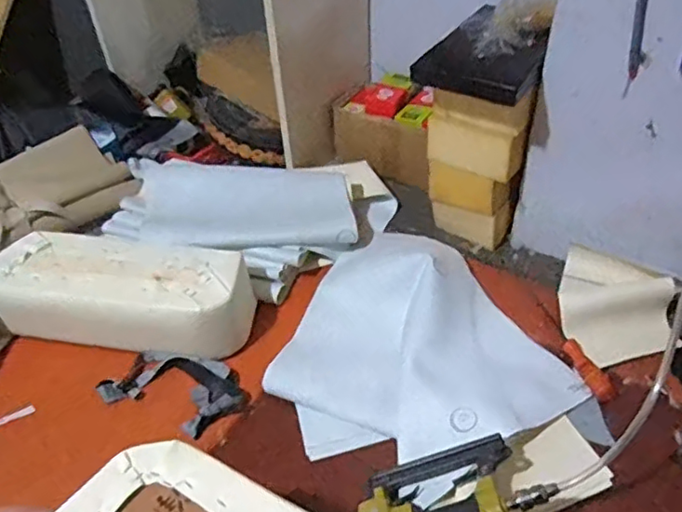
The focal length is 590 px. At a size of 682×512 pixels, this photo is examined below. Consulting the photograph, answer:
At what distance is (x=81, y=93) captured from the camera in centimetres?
126.4

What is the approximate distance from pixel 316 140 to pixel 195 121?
277 mm

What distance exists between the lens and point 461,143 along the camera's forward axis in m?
0.944

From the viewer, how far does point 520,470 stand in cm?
75.9

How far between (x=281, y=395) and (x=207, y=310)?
0.522 feet

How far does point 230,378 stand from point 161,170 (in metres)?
0.464

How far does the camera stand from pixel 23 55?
4.143 feet

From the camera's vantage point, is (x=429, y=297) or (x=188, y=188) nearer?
(x=429, y=297)

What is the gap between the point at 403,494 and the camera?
724 mm

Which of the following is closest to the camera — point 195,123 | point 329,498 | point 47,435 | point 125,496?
point 125,496

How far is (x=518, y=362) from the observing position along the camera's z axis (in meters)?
0.854

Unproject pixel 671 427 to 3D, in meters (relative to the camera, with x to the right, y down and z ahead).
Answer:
(0.441, 0.229, 0.774)

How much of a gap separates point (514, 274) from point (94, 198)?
776 mm

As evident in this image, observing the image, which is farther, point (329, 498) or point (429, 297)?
point (429, 297)

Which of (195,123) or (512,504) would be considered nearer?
(512,504)

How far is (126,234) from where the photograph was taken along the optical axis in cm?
104.9

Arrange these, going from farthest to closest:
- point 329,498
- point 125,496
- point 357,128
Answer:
point 357,128
point 329,498
point 125,496

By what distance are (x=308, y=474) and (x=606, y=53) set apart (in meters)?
0.686

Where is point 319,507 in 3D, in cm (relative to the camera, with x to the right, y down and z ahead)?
(-2.6, 30.7, 72.8)

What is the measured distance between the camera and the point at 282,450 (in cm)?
80.6

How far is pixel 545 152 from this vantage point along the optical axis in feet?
3.049

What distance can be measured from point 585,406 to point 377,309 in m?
0.326

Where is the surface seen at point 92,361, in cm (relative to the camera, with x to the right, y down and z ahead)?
(-37.8, 16.1, 92.7)
